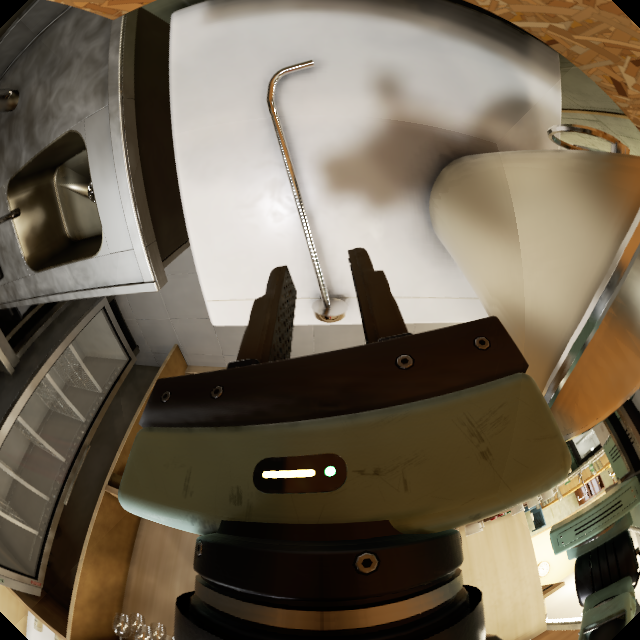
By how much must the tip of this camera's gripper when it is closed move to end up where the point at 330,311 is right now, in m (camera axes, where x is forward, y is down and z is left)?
(0.195, 0.017, -0.013)

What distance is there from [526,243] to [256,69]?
0.318 meters

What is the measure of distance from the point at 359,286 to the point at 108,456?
1844mm

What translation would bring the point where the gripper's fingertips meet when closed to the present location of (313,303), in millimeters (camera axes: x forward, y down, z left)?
(212, 5, 10)

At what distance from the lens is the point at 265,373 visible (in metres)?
0.068

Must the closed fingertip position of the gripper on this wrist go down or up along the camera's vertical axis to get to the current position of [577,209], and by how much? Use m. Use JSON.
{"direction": "up", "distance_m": 0.023}

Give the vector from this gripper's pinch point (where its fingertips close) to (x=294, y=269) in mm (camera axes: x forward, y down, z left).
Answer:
(201, -41, 35)

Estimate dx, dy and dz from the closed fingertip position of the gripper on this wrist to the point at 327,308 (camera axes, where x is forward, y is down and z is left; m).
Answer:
(0.201, 0.013, -0.009)

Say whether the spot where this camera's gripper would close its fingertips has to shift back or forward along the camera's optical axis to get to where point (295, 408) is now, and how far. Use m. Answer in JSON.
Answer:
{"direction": "back", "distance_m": 0.093}

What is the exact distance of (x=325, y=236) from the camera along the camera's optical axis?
0.323 m

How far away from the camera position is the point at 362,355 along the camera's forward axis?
6.4cm

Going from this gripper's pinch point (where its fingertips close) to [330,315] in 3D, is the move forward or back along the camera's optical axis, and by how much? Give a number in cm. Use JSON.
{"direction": "forward", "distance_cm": 18.7}

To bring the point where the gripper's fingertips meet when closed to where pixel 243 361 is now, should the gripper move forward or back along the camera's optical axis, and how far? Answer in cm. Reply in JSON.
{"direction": "back", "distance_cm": 6.2}

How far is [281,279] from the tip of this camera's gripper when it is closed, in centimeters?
2.7

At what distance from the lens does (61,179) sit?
0.365 meters

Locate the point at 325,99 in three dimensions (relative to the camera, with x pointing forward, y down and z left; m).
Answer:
(0.220, -0.248, -0.006)

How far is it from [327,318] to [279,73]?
31.0cm

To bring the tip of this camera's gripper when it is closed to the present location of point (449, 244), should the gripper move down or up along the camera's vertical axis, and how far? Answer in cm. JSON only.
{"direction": "up", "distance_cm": 5.1}

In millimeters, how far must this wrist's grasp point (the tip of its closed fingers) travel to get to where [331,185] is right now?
189

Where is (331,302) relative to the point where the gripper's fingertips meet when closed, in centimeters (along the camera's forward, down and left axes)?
(21.4, 0.4, -1.5)
